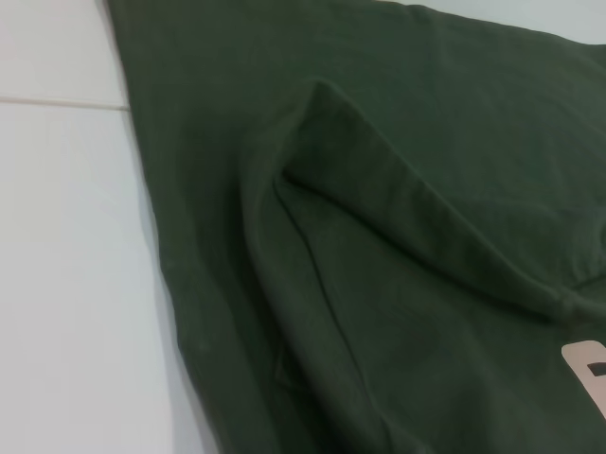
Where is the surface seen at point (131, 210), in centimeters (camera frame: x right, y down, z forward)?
(-7.0, -0.8, 24.4)

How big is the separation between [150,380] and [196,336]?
0.023m

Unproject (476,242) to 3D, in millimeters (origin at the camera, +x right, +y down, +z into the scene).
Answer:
(88, 6, 283)

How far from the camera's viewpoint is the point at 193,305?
0.729 ft

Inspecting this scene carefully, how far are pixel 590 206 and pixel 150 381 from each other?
0.305 meters

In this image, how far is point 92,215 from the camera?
236mm

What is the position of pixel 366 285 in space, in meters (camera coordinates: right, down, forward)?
(0.032, 0.025, 0.259)

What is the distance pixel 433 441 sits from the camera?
219 mm

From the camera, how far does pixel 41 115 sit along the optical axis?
0.257 m

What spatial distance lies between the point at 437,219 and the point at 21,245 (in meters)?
0.185

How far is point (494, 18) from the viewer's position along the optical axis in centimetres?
50.9

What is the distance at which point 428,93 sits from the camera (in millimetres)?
387

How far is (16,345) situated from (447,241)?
0.634 feet

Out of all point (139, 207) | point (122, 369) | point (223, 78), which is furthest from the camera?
point (223, 78)

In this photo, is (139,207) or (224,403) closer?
(224,403)

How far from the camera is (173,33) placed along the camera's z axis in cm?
32.5

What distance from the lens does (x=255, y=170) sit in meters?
0.262

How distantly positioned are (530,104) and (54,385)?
37.8cm

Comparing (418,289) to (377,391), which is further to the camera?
(418,289)

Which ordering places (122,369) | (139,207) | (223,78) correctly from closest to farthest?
(122,369) < (139,207) < (223,78)

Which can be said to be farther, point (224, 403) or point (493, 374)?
point (493, 374)

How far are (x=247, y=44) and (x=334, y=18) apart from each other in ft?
0.288

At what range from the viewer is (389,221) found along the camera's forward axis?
282 millimetres
